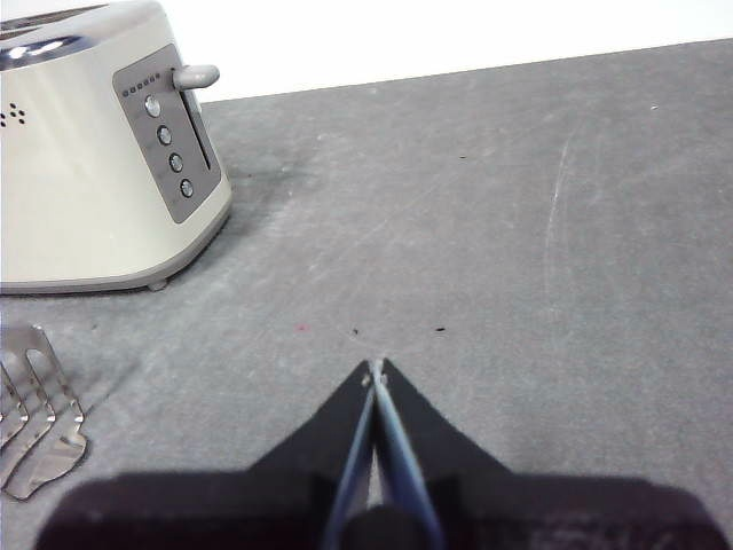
Input: Left of the end effector or right of it, where's the button located at column 152, row 105?
Output: Left
Input: In the end effector frame, what up/down move lines me up with the button located at column 152, row 105?
Output: Up by 2.0 inches
Input: How far forward along the gripper's axis does the button located at column 152, row 105 sit relative to the gripper's fingertips?
Output: ~10.4 inches
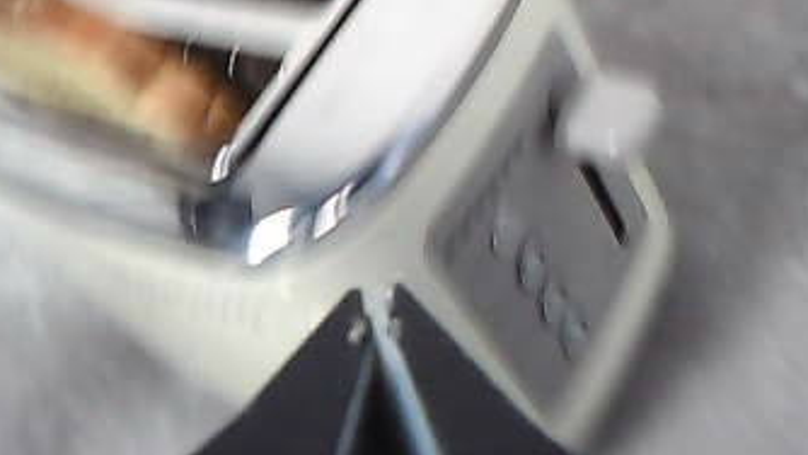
Input: How far forward along the gripper's axis does the toaster located at column 383, row 64 sit relative to the gripper's fingertips?
Output: ~7.2 inches
